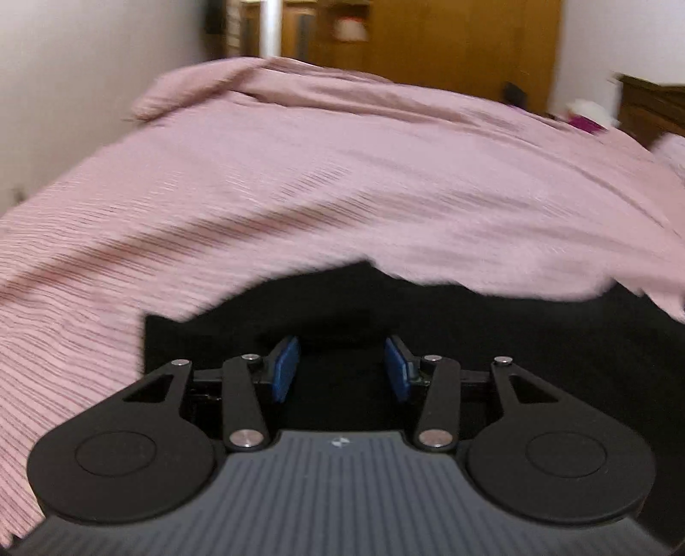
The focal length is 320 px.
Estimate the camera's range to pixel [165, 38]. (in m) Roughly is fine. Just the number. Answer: 1.65
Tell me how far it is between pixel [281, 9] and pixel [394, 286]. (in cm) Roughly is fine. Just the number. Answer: 351
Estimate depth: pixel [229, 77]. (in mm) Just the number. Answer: 734
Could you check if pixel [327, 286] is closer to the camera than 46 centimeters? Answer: Yes.
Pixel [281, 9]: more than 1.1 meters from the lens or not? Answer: Yes.
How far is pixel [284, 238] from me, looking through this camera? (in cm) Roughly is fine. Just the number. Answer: 26
